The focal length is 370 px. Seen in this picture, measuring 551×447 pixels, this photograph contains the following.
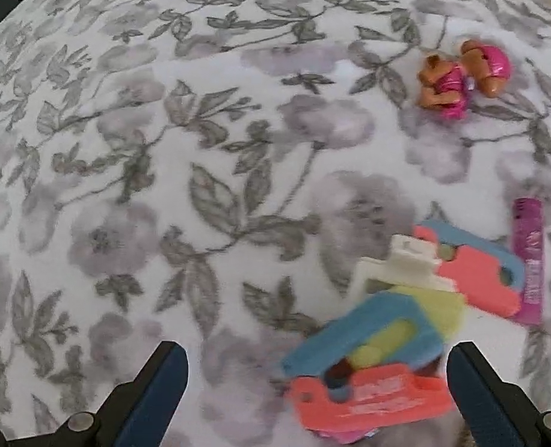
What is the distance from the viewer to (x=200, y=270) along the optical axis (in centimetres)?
21.8

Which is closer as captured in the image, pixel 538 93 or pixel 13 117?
pixel 538 93

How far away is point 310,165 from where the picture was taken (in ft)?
0.77

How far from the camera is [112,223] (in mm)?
241

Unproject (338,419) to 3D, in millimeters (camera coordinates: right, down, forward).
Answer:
(26, 87, 145)

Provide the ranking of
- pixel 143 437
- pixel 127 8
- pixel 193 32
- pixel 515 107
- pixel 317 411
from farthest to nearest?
pixel 127 8, pixel 193 32, pixel 515 107, pixel 317 411, pixel 143 437

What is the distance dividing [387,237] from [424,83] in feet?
0.37

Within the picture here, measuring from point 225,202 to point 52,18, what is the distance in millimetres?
435

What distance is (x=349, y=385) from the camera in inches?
5.87

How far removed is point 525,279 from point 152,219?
235 mm

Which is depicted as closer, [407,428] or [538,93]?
[407,428]

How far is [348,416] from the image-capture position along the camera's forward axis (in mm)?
144

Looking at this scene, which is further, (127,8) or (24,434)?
(127,8)

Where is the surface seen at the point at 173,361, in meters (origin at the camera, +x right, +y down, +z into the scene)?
(-0.031, 0.041, 0.102)

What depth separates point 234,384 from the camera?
0.19 meters

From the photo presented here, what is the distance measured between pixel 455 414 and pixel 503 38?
0.31 metres

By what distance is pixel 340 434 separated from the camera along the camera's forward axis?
0.514 ft

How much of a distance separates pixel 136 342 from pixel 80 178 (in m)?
0.14

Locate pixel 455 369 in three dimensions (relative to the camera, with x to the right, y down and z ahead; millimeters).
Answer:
(55, 45, 98)

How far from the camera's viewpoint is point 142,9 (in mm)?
348

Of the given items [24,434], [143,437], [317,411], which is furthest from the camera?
[24,434]

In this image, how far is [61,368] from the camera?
206 mm

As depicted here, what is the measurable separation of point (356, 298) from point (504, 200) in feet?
0.41
